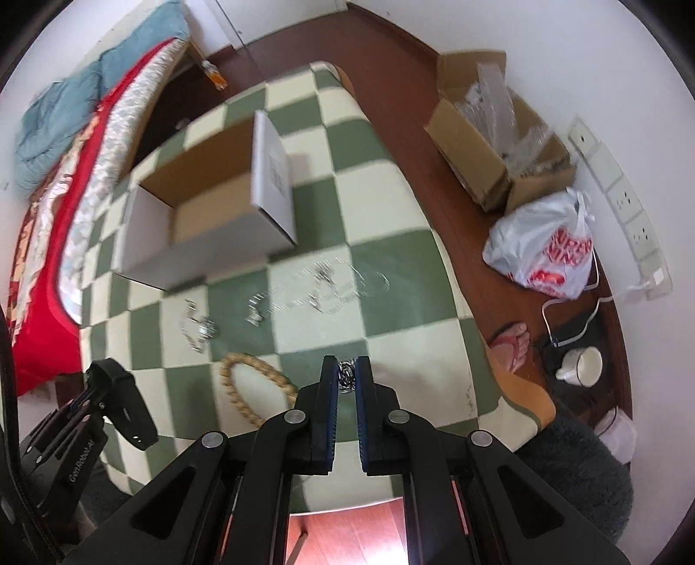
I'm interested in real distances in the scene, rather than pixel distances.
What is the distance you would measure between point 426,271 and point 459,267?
47.1 cm

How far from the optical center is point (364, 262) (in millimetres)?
215

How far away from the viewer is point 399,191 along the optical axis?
22.3cm

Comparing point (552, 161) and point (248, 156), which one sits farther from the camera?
point (552, 161)

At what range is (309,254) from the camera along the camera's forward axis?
227mm

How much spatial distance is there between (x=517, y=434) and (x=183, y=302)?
13.72 inches

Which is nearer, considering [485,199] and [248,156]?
[248,156]

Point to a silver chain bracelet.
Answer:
(346, 377)

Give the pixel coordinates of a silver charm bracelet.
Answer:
[200,330]

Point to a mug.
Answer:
[580, 367]

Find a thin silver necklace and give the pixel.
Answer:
(329, 286)

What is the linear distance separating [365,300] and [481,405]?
0.124m

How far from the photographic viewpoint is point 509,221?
0.515 m

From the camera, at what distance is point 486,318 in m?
0.576

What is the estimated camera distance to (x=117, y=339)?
0.870 feet

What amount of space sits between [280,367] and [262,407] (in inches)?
1.58

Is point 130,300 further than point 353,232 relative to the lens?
Yes

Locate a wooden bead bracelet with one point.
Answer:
[247,391]

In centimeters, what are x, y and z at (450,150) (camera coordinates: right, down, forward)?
(26.7, -37.1, 57.6)

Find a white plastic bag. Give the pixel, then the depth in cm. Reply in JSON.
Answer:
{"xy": [547, 247], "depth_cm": 43.1}

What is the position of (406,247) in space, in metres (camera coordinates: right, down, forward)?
(0.049, -0.038, 0.210)

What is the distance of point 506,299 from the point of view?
573mm

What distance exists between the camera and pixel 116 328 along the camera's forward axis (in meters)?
0.270
